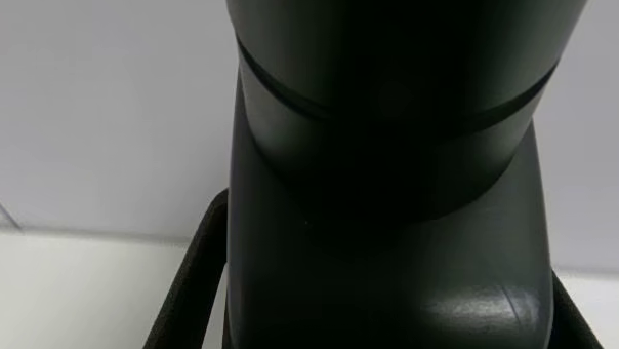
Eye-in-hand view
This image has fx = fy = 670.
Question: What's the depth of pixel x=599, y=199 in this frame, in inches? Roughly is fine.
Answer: Around 11 inches.

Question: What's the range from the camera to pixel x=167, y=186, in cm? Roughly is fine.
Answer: Somewhere near 32 centimetres.

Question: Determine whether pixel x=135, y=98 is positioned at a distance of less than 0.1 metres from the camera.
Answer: No.

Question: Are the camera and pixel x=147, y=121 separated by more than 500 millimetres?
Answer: No.

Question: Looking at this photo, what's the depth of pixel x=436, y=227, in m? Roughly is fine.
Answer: Maybe 0.08 metres.

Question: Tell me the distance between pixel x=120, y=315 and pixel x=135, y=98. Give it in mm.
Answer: About 138 millimetres.

